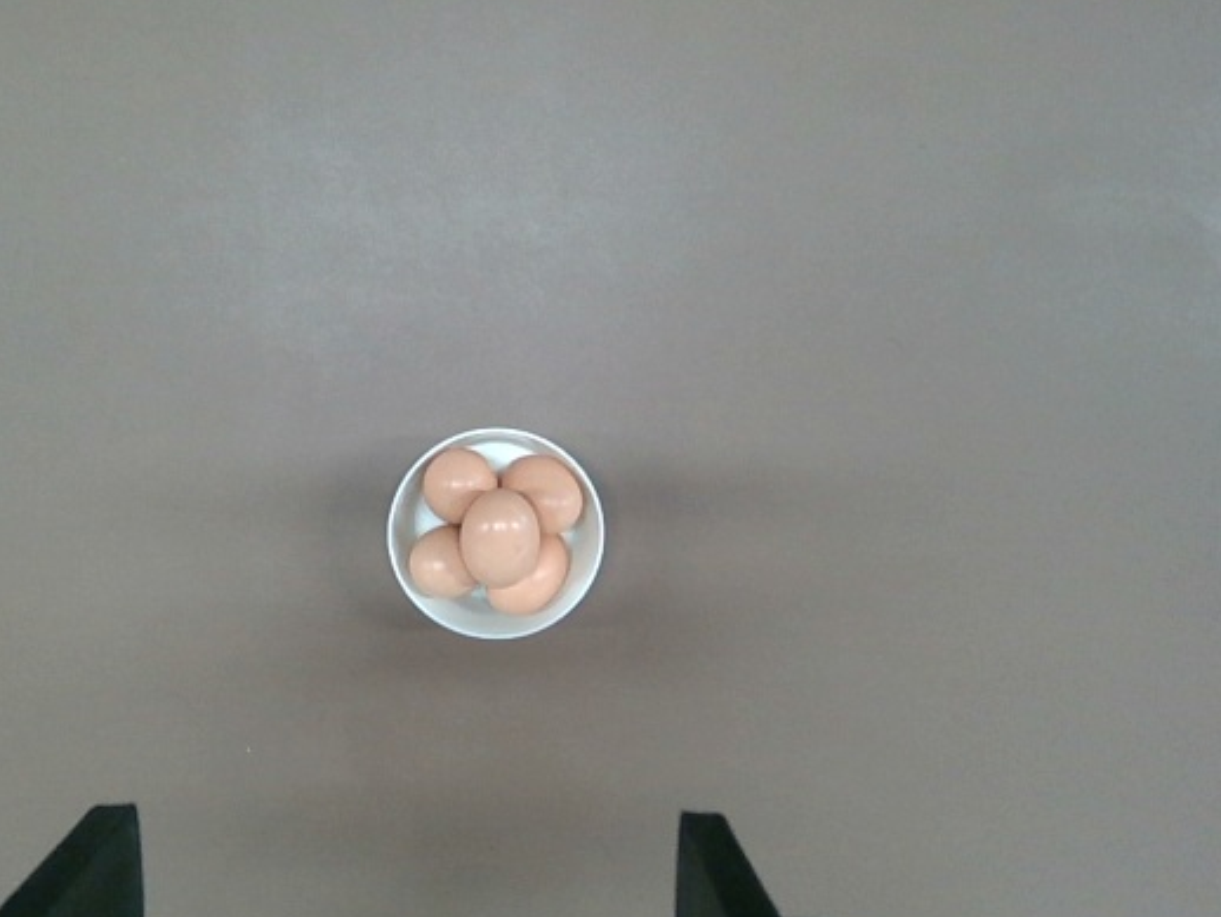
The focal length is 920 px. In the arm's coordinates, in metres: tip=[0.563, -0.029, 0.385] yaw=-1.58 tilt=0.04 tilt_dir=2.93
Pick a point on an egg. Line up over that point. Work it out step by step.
Egg: at (500, 529)
Going straight down, the gripper lands at: (456, 513)
Error right in the image ≈ 0.024 m
Error up in the image ≈ -0.005 m
Image right, in the arm's axes = (cos(yaw), sin(yaw)) = (cos(-1.58), sin(-1.58)) = (-0.009, -1.000)
Image up, in the arm's axes = (-sin(yaw), cos(yaw)) = (1.000, -0.009)
Move = error right · image right + error up · image up = 0.024 · (-0.009, -1.000) + (-0.005) · (1.000, -0.009) = (-0.005, -0.024) m
New position = tip + move = (0.563, -0.029) + (-0.005, -0.024) = (0.558, -0.053) m
Distance to move = √((-0.005)² + (-0.024)²) = 0.025 m
Lined up already (within 0.02 m)? 0.025 ≥ 0.02, so no
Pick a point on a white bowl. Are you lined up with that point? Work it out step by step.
White bowl: at (467, 614)
Going straight down, the gripper lands at: (456, 513)
Error right in the image ≈ 0.006 m
Error up in the image ≈ -0.060 m
Image right, in the arm's axes = (cos(yaw), sin(yaw)) = (cos(-1.58), sin(-1.58)) = (-0.009, -1.000)
Image up, in the arm's axes = (-sin(yaw), cos(yaw)) = (1.000, -0.009)
Move = error right · image right + error up · image up = 0.006 · (-0.009, -1.000) + (-0.060) · (1.000, -0.009) = (-0.060, -0.005) m
New position = tip + move = (0.563, -0.029) + (-0.060, -0.005) = (0.503, -0.034) m
Distance to move = √((-0.060)² + (-0.005)²) = 0.060 m
Lined up (within 0.02 m)? 0.060 ≥ 0.02, so no
